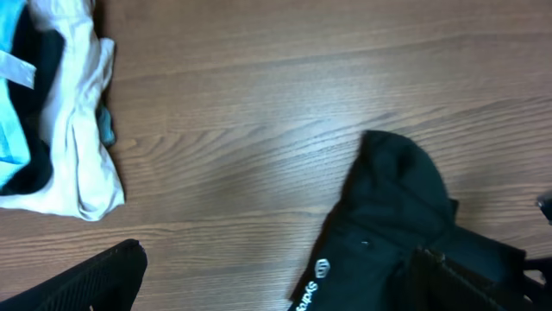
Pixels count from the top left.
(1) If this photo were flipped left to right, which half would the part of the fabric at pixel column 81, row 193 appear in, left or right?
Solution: right
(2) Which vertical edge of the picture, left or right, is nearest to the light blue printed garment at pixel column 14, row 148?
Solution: left
